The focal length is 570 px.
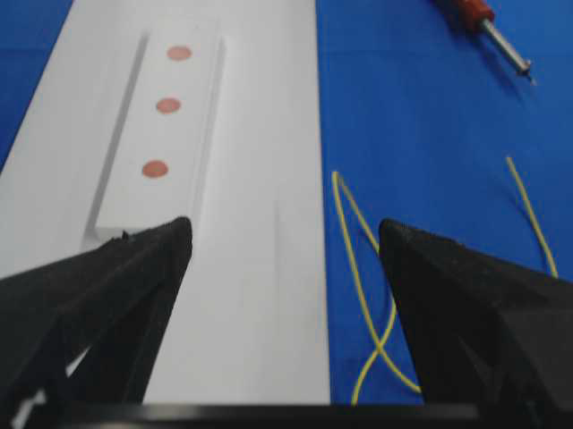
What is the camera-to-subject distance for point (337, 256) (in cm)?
38.1

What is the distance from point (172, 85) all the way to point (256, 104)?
0.238ft

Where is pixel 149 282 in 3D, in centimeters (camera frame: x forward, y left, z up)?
(12.0, 2.7, -1.5)

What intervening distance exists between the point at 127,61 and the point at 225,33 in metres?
0.098

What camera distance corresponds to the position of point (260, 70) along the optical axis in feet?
1.651

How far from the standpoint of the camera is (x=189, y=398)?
12.26 inches

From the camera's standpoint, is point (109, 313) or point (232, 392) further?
point (232, 392)

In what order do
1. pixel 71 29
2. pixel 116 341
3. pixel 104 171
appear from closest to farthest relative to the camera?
pixel 116 341 → pixel 104 171 → pixel 71 29

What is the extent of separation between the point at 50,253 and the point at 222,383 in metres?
0.144

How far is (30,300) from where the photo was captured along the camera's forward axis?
0.085 metres

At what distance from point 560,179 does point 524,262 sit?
0.090m

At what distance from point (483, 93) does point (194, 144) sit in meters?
0.254

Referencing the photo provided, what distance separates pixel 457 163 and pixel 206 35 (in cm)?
23.1

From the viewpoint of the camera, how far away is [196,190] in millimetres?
410

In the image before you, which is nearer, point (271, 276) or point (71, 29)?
point (271, 276)

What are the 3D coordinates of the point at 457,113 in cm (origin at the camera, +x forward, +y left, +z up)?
(47.0, -15.0, 8.0)

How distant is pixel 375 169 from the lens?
1.427 feet

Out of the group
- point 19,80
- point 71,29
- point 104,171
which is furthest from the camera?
point 71,29

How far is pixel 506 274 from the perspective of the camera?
10.0cm

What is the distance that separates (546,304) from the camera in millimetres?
85

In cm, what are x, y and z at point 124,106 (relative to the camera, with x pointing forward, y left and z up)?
(45.6, 12.2, 8.4)

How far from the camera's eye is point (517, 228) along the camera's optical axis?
0.394 metres

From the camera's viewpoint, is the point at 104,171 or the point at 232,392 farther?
the point at 104,171
